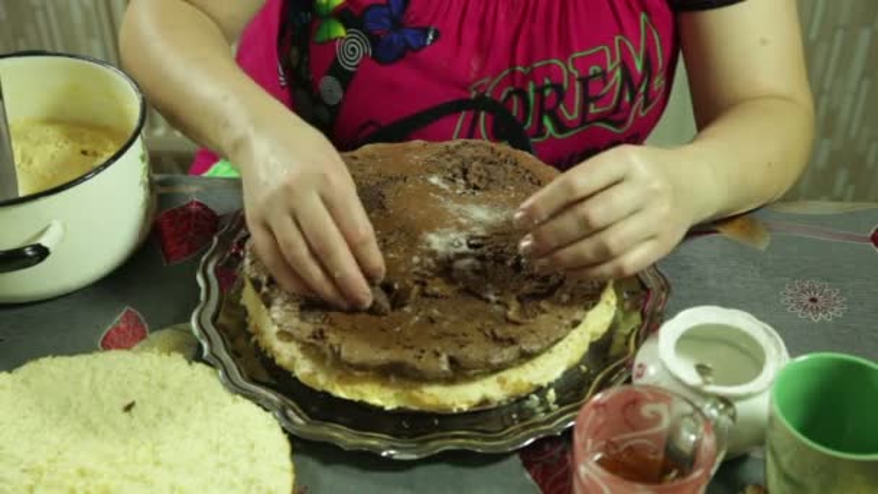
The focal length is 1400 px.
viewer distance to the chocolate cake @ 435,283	0.918 meters
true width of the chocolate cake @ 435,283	0.220 meters
